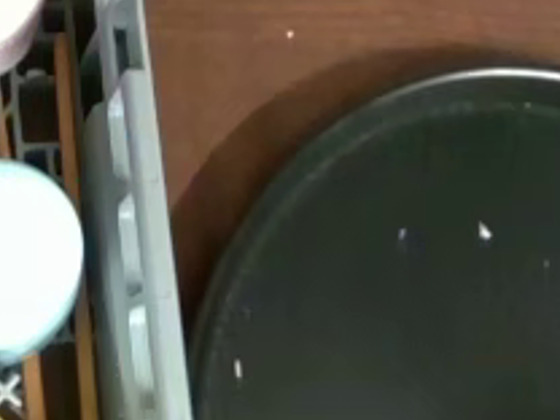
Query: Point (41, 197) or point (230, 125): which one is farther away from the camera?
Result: point (230, 125)
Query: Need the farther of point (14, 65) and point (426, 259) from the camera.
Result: point (426, 259)
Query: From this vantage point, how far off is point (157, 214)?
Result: approx. 296 mm
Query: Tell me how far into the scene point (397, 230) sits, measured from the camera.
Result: approx. 434 mm
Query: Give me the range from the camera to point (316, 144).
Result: approx. 413 mm
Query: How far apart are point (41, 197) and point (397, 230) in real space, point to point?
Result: approx. 206 mm
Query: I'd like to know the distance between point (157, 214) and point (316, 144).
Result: approx. 134 mm
